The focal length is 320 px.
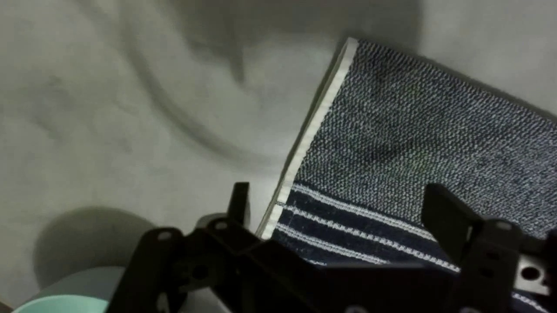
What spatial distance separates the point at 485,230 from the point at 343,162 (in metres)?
0.14

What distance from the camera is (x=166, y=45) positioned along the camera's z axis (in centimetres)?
24.2

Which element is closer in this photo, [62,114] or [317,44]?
[317,44]

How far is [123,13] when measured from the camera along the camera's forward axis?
0.24 metres

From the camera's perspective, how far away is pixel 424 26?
23.0 centimetres

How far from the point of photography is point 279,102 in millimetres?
251

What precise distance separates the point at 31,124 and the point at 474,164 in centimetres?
36.0

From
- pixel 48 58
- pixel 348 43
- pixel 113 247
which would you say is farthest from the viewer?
pixel 113 247

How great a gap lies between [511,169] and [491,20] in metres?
0.11

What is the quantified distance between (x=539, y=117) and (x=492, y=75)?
0.05 m

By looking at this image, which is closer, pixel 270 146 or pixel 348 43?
pixel 348 43

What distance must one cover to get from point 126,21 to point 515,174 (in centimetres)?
32.0

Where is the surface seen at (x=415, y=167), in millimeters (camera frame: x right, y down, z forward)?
(105, 7, 249)

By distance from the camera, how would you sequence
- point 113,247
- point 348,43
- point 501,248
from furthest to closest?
point 113,247 → point 348,43 → point 501,248

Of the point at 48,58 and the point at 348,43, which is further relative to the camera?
the point at 48,58

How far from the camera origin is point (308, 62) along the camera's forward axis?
24.1 cm

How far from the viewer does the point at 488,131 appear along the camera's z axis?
0.24 m

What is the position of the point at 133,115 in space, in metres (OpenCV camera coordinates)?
(-0.119, -0.035, 0.260)

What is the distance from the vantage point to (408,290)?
87 mm

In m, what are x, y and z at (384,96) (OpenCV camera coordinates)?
(0.077, -0.045, 0.235)

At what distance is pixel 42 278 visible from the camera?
1.058 feet

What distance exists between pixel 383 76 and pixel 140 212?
0.23m

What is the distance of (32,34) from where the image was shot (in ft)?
0.80
